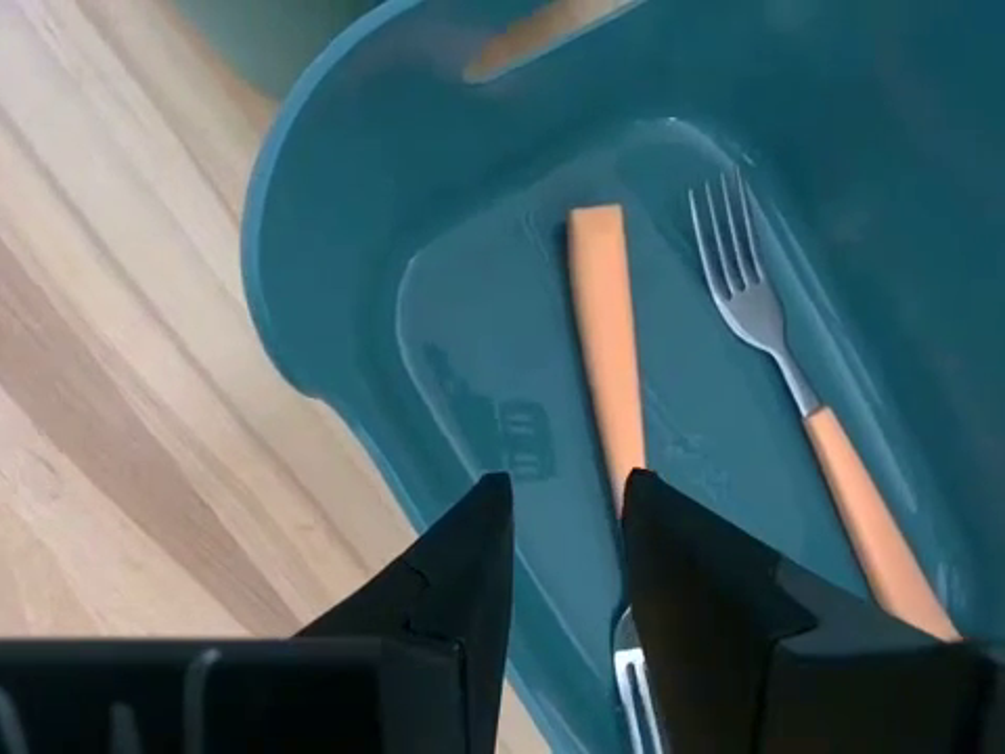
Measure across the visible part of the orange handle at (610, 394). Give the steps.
Actual size ≈ 10.4 cm
Opposite edges: (593, 209), (621, 513)
Apparent size = √((621 − 593)² + (513 − 209)²) = 305 px
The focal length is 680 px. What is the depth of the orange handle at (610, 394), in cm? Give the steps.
Depth = focal length × actual size / apparent size = 680 × 10.4 / 305 = 23.2 cm
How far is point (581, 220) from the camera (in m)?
0.227
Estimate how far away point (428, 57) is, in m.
0.130
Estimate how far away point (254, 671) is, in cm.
3.5
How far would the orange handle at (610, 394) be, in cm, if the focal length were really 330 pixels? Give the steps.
Depth = focal length × actual size / apparent size = 330 × 10.4 / 305 = 11.3 cm
